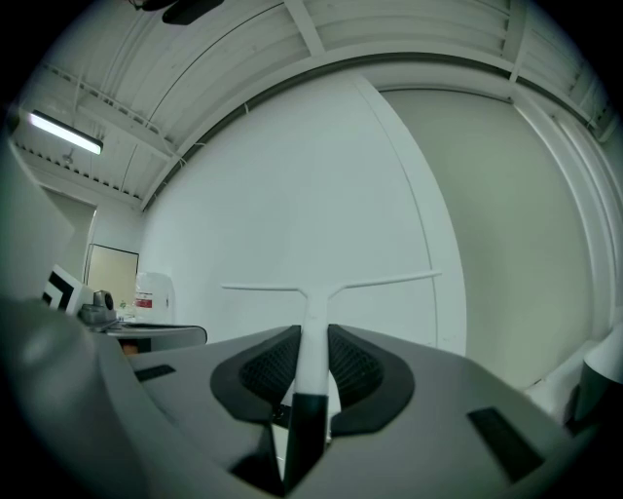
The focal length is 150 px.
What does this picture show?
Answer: A fisheye view from a gripper shows its grey and black jaws holding a white T-shaped tool with a black handle in front of a plain white wall.
Give me the range from the camera to the spot at pixel (204,316). Write numbers in words.
Answer: Sixty-two centimetres.
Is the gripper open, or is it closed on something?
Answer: It is closed on the stem of a white T-shaped tool.
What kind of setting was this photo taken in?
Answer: It was taken indoors, in a white-walled room with a ribbed ceiling and exposed beams.
Depth reading at the white T-shaped squeegee near (314,326)? Write numbers in words.
Answer: Ten centimetres.
